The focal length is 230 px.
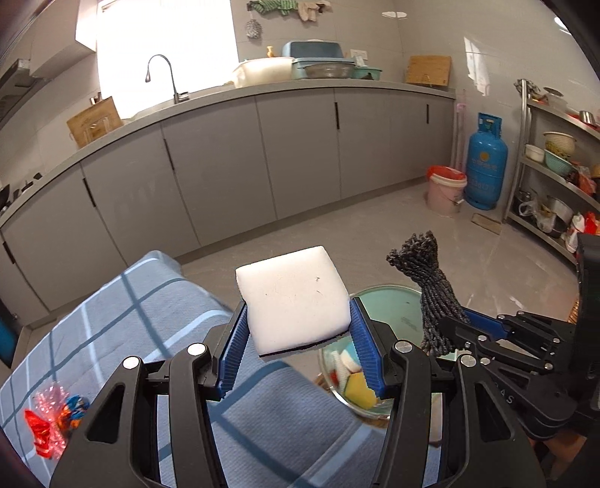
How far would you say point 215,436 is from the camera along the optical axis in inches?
5.43

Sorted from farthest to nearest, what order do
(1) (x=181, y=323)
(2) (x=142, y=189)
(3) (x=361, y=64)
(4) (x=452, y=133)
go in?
(4) (x=452, y=133) → (3) (x=361, y=64) → (2) (x=142, y=189) → (1) (x=181, y=323)

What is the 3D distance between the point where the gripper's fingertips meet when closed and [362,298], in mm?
268

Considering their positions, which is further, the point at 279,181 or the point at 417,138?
the point at 417,138

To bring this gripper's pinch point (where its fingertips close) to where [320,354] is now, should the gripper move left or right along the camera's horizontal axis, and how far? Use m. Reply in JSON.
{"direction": "right", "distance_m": 0.033}

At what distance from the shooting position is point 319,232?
1.23m

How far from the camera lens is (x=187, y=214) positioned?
38.94 inches

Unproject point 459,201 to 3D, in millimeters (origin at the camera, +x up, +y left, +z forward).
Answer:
(276, -996, 1147)

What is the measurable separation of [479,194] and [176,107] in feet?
5.91

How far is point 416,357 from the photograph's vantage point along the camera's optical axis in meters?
0.07

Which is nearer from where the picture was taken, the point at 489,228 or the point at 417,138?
the point at 489,228

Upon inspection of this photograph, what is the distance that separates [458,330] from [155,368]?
19.4 cm

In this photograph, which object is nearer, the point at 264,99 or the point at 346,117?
the point at 264,99

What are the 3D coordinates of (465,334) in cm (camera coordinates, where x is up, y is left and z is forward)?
(-6.6, -12.7, 13.2)

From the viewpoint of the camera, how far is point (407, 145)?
4.345ft

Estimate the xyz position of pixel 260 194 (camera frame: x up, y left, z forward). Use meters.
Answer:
(0.254, 0.181, 1.102)

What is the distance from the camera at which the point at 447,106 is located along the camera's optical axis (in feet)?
4.23

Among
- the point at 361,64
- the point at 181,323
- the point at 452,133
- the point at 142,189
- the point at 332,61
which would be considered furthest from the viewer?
the point at 452,133

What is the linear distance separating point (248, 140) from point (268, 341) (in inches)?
39.34

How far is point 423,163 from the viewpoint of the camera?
1478 millimetres

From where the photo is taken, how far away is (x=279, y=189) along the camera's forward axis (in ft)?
3.73

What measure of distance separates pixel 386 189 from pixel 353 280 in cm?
83.6

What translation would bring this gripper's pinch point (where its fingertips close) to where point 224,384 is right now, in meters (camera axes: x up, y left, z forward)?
(-0.012, 0.024, -0.065)

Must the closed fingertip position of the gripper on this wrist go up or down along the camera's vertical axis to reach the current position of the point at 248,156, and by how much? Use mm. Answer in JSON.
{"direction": "up", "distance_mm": 441}

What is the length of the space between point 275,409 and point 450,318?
0.16m

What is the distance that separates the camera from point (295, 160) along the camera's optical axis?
1.08m

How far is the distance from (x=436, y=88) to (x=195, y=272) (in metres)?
2.21
